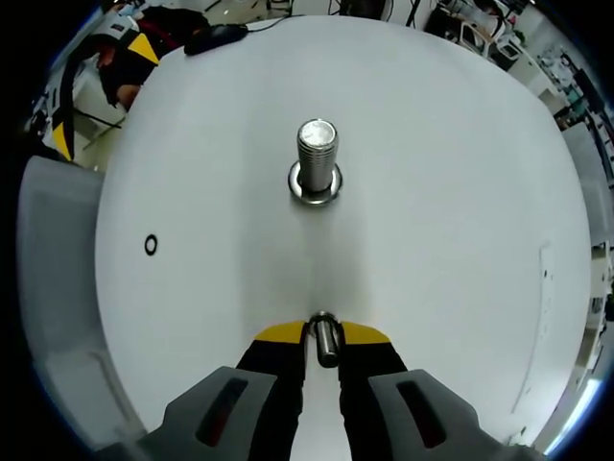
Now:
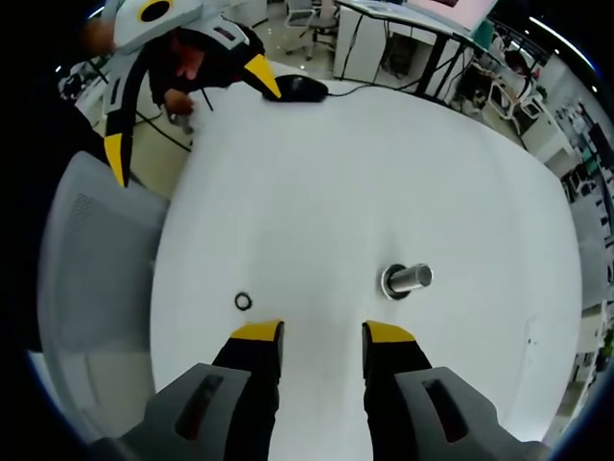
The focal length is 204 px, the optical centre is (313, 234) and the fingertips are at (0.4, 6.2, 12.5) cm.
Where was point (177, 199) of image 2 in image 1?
[109, 170]
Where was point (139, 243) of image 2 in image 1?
[81, 222]
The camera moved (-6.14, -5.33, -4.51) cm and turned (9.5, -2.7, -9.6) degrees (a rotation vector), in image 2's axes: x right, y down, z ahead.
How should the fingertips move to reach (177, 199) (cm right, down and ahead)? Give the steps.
In image 1: (109, 170)
Lens distortion: too large to triangulate
Depth by eye ≈ 21.9 cm
Right of the camera ≈ -17.8 cm
Down from the camera ≈ -4.6 cm
Offset = (right, down, depth) - fingertips = (-17.8, -4.6, 21.9) - (0.4, 6.2, 12.5) = (-18.2, -10.8, 9.4) cm
Between the fingers? no
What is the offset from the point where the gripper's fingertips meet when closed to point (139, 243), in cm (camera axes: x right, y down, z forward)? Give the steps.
In image 1: (81, 222)
Lens distortion: too large to triangulate
Depth by eye ≈ 18.7 cm
Right of the camera ≈ -21.9 cm
Down from the camera ≈ 1.1 cm
Offset = (right, down, depth) - fingertips = (-21.9, 1.1, 18.7) - (0.4, 6.2, 12.5) = (-22.3, -5.1, 6.2) cm
Between the fingers? no
